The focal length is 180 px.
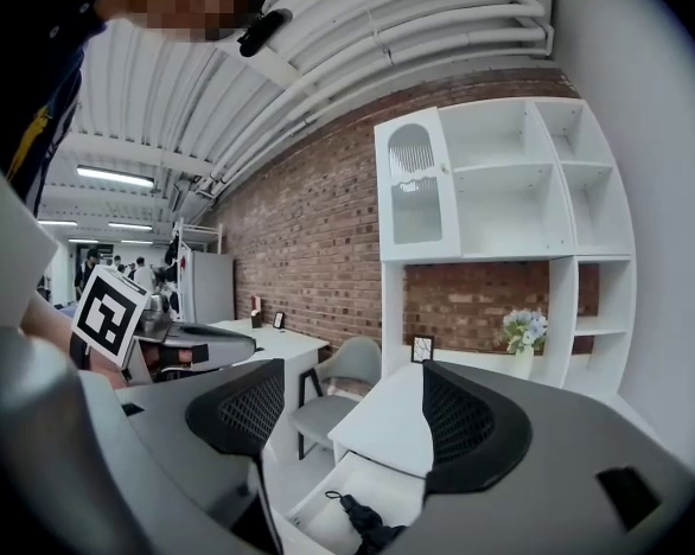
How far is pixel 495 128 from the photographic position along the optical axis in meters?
0.52

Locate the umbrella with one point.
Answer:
[365, 525]

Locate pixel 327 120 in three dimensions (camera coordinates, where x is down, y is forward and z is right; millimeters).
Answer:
(-1315, 1213, -180)

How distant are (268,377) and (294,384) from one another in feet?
3.55

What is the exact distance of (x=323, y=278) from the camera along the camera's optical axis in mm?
1272

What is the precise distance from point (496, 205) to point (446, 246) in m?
0.40

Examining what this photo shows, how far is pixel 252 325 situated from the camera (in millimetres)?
1492

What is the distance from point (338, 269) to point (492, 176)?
979 millimetres

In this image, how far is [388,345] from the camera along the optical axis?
72.5 centimetres

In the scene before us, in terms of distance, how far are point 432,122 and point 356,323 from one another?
3.685 feet

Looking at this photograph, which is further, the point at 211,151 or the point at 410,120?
the point at 211,151

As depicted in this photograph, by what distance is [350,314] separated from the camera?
45.33 inches

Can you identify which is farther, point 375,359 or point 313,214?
point 313,214

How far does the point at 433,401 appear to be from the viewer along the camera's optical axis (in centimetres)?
7.3

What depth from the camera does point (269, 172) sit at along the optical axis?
5.496 feet

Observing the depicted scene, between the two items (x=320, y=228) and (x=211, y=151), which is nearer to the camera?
(x=320, y=228)

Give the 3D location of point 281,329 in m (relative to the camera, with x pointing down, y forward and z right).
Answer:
(0.450, 1.502, -0.575)

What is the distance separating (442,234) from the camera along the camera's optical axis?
554 mm
